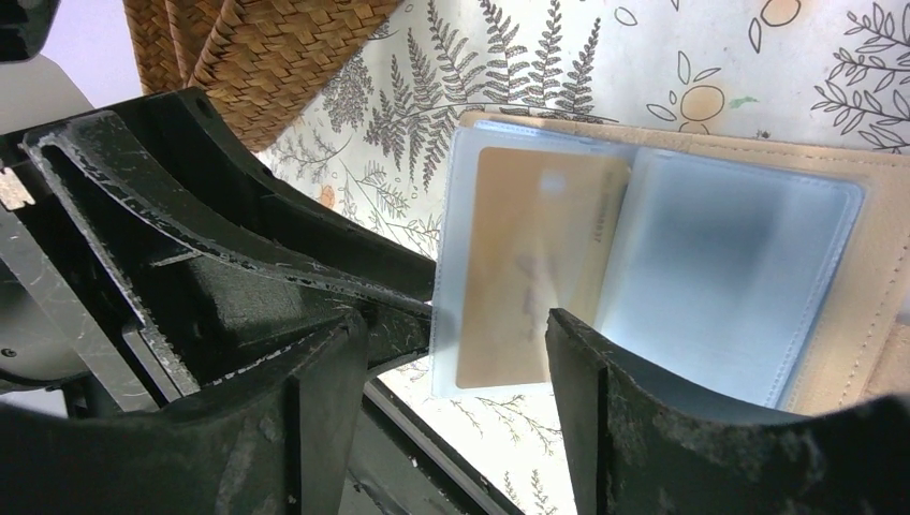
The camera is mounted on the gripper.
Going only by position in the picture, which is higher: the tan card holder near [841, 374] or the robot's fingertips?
In the picture, the robot's fingertips appear higher than the tan card holder near [841, 374].

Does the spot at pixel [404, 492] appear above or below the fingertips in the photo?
In the photo, the spot at pixel [404, 492] is below the fingertips.

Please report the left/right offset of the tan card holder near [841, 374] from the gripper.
That's 0.107 metres to the right.

